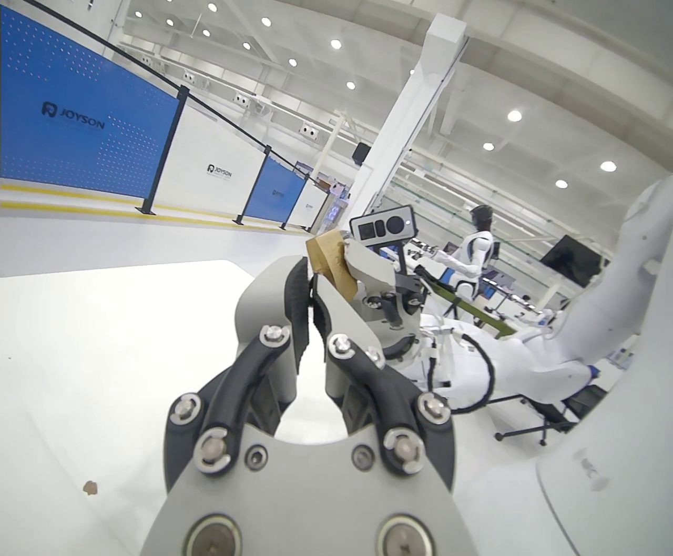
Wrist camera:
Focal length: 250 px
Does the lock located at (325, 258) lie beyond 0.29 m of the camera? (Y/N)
N
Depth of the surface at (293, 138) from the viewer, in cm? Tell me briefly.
Seen from the camera, the surface at (293, 138) lies at a depth of 567.3 cm.
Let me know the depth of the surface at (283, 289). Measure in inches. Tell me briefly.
The surface at (283, 289) is at a depth of 4.0 in.
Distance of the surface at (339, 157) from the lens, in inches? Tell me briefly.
Looking through the camera, the surface at (339, 157) is about 224.8 in away.
